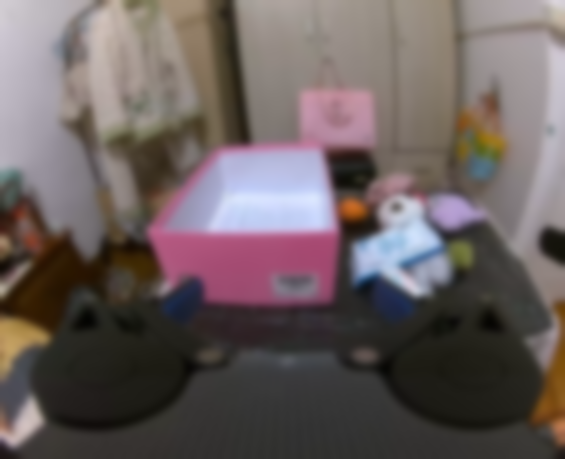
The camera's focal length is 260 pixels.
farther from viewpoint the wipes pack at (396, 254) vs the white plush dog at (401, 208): the white plush dog
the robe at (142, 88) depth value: 82.8 centimetres
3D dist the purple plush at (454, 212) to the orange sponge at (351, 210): 18.2 centimetres
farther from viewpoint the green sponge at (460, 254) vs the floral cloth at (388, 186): the floral cloth
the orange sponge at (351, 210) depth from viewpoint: 42.6 centimetres
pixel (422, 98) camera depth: 104.8 centimetres
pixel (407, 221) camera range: 35.7 centimetres
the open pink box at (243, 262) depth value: 26.9 centimetres
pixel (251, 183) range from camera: 53.0 centimetres
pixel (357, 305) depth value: 29.8 centimetres
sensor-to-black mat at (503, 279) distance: 28.0 centimetres
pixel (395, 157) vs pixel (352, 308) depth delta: 93.0 centimetres
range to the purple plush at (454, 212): 38.1 centimetres
